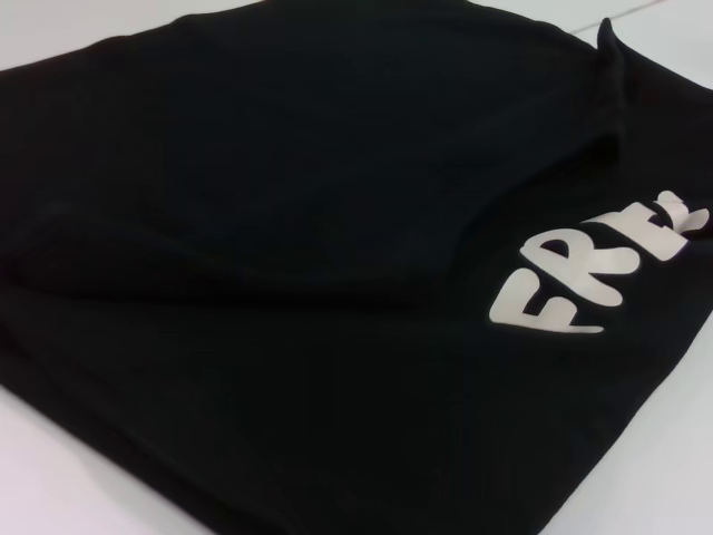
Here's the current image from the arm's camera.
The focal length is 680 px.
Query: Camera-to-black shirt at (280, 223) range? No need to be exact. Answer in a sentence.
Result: The depth at the black shirt at (280, 223) is 13 inches.
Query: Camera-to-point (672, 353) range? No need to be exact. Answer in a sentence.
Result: The depth at point (672, 353) is 11 inches.
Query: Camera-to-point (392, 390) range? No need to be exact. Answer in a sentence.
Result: The depth at point (392, 390) is 10 inches.
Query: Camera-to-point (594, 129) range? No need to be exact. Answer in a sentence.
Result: The depth at point (594, 129) is 17 inches.
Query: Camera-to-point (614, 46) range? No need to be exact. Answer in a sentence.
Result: The depth at point (614, 46) is 21 inches.
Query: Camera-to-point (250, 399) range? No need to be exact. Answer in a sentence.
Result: The depth at point (250, 399) is 10 inches.
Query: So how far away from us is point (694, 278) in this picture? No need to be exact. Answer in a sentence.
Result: The range from the camera to point (694, 278) is 13 inches.
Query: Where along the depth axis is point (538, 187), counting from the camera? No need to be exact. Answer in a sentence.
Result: The camera is separated from point (538, 187) by 15 inches.
